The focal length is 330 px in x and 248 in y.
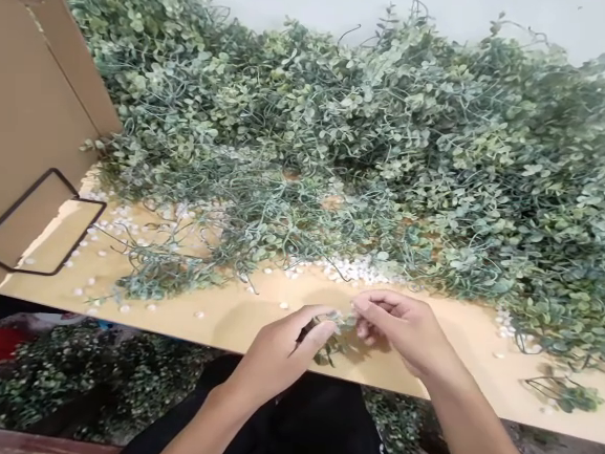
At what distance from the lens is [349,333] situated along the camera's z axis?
1.287 feet

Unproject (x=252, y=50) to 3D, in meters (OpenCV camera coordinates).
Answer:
(-0.084, -0.388, 0.534)

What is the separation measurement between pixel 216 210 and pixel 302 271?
175mm

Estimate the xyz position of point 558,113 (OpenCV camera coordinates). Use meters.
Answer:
(0.366, -0.215, 0.477)

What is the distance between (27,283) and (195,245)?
202 millimetres

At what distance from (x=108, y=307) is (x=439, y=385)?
370mm

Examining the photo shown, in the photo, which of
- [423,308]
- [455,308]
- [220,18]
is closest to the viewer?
[423,308]

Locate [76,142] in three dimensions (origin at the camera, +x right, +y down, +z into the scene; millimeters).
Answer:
(-304, -150, 432)

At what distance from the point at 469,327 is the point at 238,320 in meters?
0.309

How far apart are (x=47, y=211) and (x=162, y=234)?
0.496 feet

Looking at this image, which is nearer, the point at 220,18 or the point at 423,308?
the point at 423,308

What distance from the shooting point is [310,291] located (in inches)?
17.33

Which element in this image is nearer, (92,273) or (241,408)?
(241,408)

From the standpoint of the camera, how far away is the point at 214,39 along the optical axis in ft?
1.720

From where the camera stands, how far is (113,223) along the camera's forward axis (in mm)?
454

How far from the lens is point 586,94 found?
18.50 inches

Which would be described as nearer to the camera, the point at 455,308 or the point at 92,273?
the point at 92,273

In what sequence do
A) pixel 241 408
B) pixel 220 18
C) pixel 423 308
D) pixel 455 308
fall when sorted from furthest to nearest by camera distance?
pixel 220 18
pixel 455 308
pixel 423 308
pixel 241 408

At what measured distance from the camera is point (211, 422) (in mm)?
310

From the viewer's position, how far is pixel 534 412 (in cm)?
40.5

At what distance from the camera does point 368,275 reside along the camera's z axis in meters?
0.471

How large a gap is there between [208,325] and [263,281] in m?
0.095

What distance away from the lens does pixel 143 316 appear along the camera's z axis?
0.389 metres
